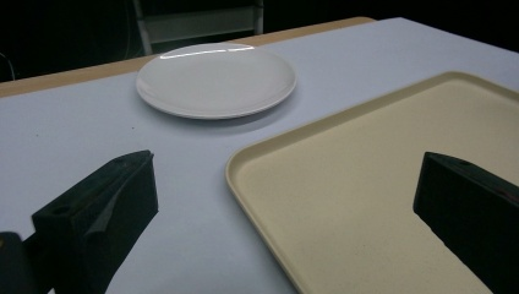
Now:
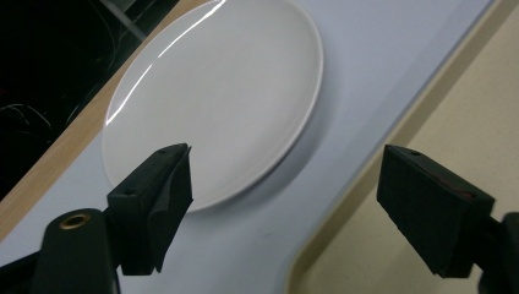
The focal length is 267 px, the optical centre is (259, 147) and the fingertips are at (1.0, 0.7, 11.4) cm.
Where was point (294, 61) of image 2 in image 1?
[276, 84]
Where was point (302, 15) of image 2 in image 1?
[291, 67]
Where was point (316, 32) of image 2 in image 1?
[296, 76]
